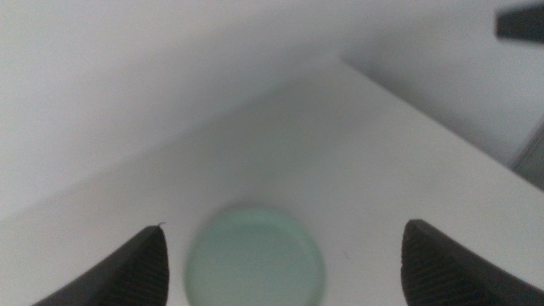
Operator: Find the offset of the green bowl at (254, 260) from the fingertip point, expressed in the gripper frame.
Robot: Left: 2.9 cm; down: 27.1 cm; forward: 34.9 cm
